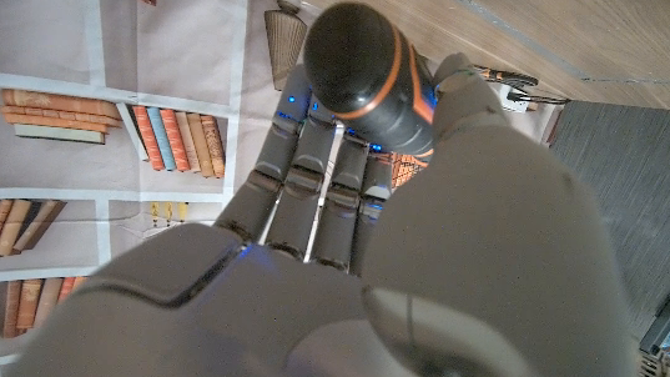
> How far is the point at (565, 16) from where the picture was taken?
31.3 cm
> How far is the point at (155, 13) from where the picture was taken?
43.4 cm
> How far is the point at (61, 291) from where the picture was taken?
51.3 cm
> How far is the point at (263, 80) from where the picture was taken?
51.9 cm
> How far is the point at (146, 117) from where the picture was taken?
47.3 cm
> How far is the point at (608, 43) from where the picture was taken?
34.3 cm
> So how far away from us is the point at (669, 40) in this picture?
29.9 cm
